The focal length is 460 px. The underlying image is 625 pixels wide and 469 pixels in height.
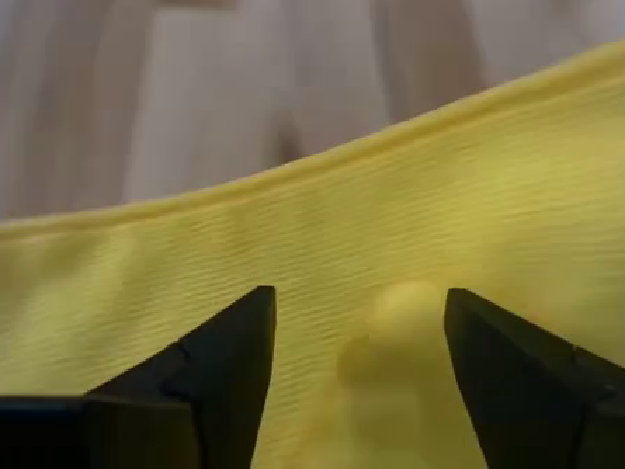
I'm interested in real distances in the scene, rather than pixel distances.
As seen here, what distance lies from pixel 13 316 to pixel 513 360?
0.132m

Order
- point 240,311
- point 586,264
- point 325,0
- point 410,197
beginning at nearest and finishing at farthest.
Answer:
point 240,311 → point 586,264 → point 410,197 → point 325,0

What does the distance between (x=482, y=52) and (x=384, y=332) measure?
5.47 inches

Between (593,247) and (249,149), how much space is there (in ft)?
0.369

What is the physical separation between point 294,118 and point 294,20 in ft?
0.175

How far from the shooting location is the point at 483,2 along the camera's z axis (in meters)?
0.212

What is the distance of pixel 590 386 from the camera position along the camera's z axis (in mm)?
59

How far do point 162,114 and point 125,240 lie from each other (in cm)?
5.2

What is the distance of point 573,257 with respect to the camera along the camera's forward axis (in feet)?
0.380

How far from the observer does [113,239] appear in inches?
5.59

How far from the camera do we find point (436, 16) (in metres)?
0.204

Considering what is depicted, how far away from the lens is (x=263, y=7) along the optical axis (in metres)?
0.196

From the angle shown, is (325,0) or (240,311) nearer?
(240,311)

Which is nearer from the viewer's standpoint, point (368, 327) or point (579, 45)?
point (368, 327)

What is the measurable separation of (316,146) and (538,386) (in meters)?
0.119

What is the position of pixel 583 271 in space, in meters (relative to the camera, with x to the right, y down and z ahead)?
(0.070, 0.010, 0.114)

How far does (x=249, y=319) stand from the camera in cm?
8.5

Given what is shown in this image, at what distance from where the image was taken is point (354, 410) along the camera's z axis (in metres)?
0.125

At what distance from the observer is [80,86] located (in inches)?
6.65

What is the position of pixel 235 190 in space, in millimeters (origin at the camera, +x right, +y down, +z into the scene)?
(-25, -14, 149)

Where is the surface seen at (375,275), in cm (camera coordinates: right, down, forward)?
(1.9, 1.2, 13.4)

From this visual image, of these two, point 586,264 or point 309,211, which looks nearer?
point 586,264

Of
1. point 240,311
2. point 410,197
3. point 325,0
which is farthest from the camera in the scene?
point 325,0
